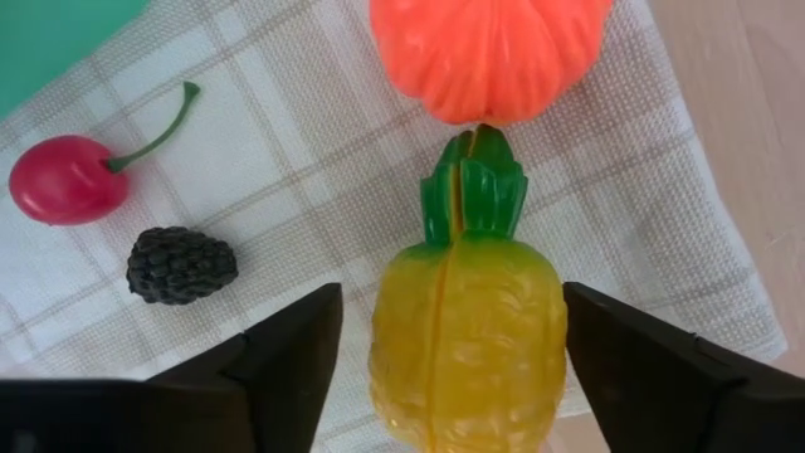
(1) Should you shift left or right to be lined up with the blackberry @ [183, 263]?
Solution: left
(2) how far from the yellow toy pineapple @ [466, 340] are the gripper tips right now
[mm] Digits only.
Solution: 30
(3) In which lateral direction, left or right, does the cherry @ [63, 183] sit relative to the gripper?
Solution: left
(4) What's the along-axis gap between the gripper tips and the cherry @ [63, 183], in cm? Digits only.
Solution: 0.5
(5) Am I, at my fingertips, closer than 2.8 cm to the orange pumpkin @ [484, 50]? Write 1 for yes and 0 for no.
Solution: 0
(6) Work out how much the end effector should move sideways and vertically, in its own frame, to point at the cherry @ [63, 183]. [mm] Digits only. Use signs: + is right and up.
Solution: [-99, 31]
